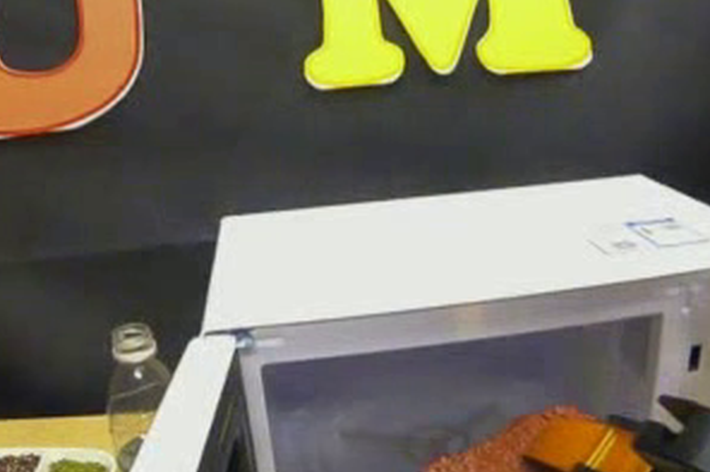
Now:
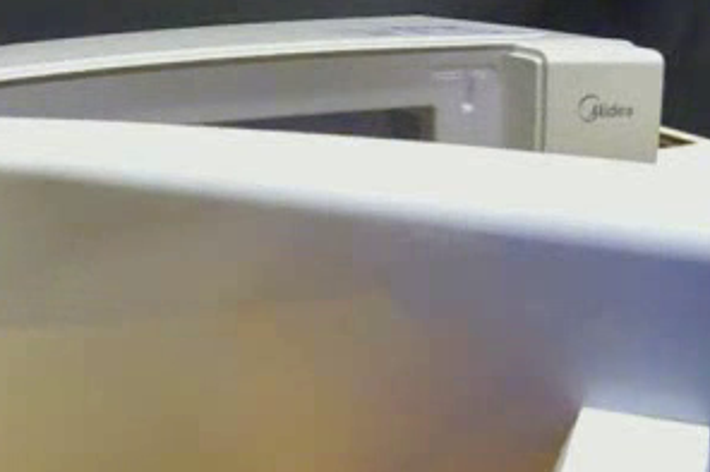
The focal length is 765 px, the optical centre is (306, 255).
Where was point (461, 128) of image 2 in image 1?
[680, 325]
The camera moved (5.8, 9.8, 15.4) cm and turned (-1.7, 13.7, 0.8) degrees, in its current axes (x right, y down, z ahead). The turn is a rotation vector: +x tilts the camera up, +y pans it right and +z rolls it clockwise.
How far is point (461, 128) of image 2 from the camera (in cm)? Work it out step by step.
Match in image 1: (680, 325)
Lens distortion: too large to triangulate
Depth ≈ 32.2 cm
